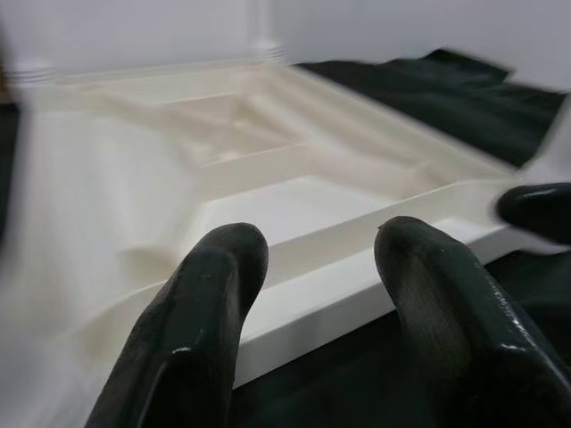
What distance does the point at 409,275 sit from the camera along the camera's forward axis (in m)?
0.081

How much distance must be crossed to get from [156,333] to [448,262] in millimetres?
55

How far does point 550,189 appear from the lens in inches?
6.26

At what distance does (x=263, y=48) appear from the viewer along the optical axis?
0.586 metres

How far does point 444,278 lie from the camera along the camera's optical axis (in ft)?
0.222

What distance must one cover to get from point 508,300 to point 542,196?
0.403 feet

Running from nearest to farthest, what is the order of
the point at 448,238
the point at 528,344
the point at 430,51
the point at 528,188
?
1. the point at 528,344
2. the point at 448,238
3. the point at 528,188
4. the point at 430,51

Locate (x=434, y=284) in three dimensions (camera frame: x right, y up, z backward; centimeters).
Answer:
(2.8, -1.4, -6.9)

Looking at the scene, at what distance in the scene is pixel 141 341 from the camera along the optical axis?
6.0cm

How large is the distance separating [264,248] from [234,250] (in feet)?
0.060

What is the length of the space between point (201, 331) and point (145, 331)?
0.010 m

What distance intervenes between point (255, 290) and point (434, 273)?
0.044m

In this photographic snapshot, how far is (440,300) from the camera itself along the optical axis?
0.066m

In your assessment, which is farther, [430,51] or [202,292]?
[430,51]

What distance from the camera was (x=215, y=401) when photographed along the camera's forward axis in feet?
0.204

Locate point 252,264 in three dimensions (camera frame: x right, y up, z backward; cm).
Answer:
(-0.9, -1.2, -8.7)

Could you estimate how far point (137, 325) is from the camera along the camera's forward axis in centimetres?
6.4

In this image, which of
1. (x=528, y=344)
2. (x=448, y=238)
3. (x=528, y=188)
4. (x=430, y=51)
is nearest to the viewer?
(x=528, y=344)

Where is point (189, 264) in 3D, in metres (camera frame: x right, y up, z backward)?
(-0.020, -0.010, -0.072)

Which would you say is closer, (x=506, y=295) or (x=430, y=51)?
(x=506, y=295)

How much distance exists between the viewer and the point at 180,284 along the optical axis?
0.067 meters

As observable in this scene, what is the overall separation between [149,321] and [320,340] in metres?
0.128
